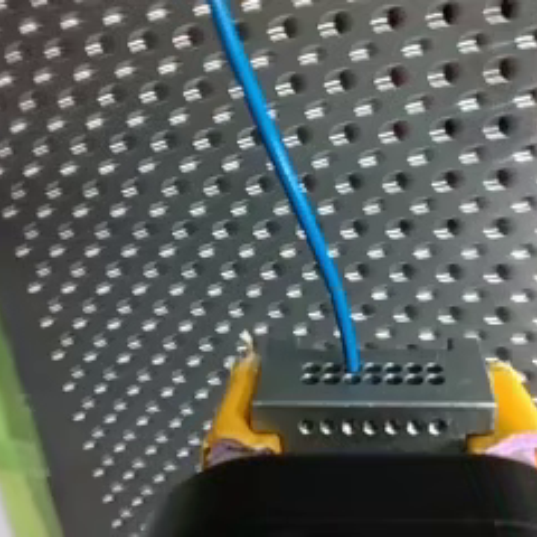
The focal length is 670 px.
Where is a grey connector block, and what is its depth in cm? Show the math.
Location: (415, 403)
Endpoints: (256, 394), (493, 397)
Size in the image = √((493 - 256)² + (397 - 394)²) = 237 px
True size ≈ 4.1 cm
Depth = focal length × true size / size in the image = 670 × 4.1 / 237 = 11.6 cm
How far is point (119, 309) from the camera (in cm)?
33.7
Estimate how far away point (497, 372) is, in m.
0.130
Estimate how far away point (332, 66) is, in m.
0.256
